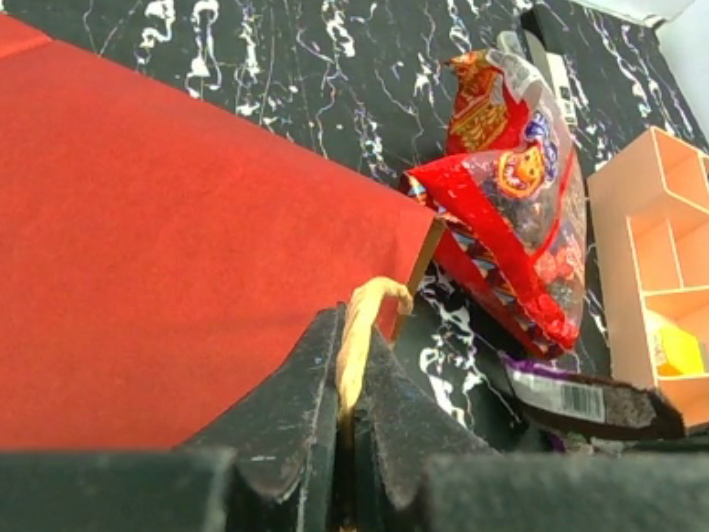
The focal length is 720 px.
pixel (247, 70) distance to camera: 57 cm
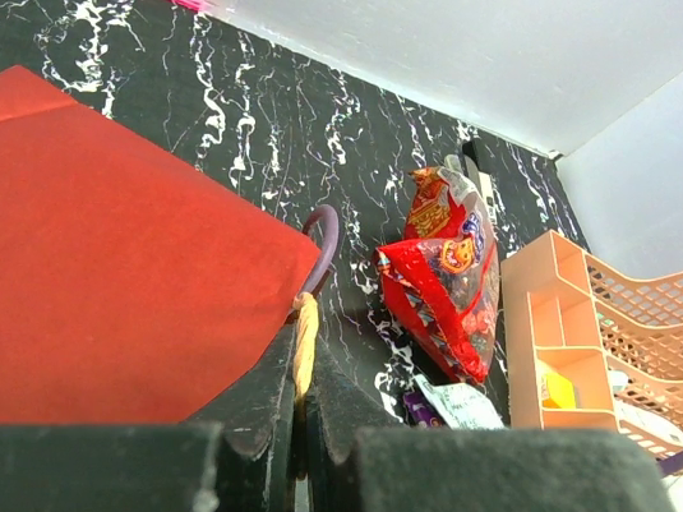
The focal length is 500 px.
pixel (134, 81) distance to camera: 53 cm
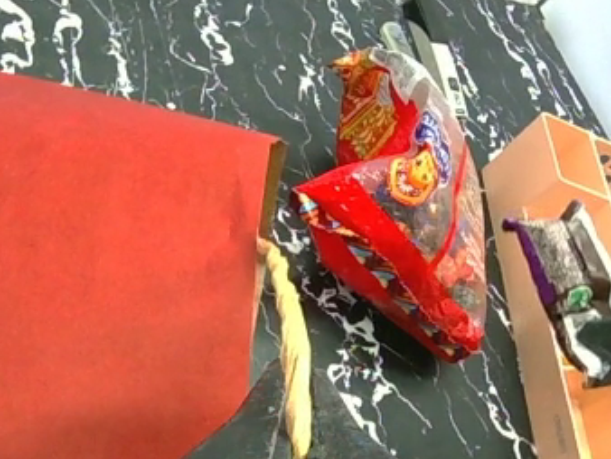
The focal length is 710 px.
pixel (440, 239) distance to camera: 49 cm
